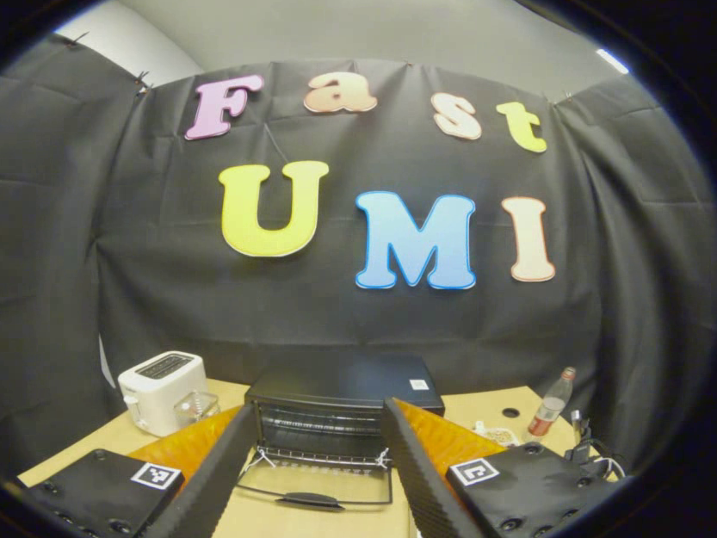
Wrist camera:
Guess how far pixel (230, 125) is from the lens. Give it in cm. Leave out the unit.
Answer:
77.6
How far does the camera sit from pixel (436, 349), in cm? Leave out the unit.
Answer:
79.5
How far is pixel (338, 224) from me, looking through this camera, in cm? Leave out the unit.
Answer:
78.8
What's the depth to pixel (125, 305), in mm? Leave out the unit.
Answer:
692
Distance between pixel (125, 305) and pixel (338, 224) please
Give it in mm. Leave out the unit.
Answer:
801
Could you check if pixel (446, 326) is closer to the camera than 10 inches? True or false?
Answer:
False
